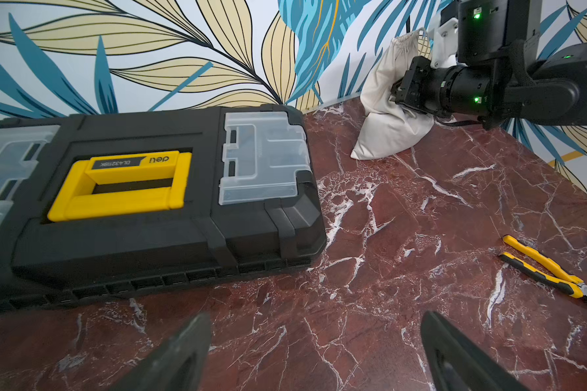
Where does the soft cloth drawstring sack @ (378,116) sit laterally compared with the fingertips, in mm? Right 126 millimeters
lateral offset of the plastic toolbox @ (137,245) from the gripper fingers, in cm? Left 16.8 centimeters
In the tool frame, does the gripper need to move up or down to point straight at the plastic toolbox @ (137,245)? Down
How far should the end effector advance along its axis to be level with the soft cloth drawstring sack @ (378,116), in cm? 39.5 centimeters
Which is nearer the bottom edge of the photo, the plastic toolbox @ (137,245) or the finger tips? The finger tips
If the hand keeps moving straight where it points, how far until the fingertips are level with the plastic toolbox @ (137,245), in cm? 10.5 centimeters
